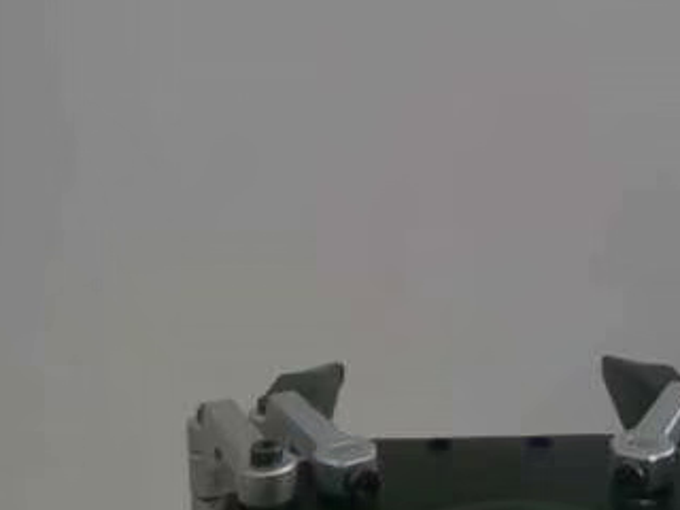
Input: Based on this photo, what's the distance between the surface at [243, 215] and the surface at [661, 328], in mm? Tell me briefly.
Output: About 373 mm apart.
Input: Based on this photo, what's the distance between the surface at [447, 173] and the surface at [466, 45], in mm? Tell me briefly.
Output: About 119 mm apart.
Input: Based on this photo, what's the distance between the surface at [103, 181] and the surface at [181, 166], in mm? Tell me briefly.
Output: About 62 mm apart.
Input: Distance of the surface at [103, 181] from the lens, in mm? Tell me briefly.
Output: Looks like 600 mm.
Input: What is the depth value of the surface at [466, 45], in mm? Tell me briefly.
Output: Roughly 611 mm.
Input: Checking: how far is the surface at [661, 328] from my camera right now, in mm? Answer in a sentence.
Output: The depth is 583 mm.
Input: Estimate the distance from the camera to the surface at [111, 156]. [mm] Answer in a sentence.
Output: The depth is 603 mm.
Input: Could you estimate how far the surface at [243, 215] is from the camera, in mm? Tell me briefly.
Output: 596 mm, roughly.
